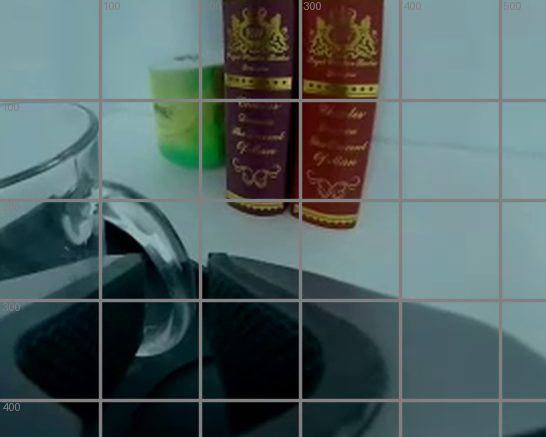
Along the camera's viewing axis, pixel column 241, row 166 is 23 centimetres out.
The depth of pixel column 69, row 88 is 42 centimetres.
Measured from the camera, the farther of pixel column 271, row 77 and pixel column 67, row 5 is pixel column 67, row 5.
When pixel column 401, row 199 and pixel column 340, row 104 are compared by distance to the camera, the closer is pixel column 340, row 104.
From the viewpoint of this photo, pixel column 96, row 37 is 35 centimetres away.
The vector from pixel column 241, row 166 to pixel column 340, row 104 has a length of 9 centimetres.
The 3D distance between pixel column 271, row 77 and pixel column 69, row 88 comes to 44 centimetres.
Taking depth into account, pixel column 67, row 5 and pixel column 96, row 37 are 8 centimetres apart.
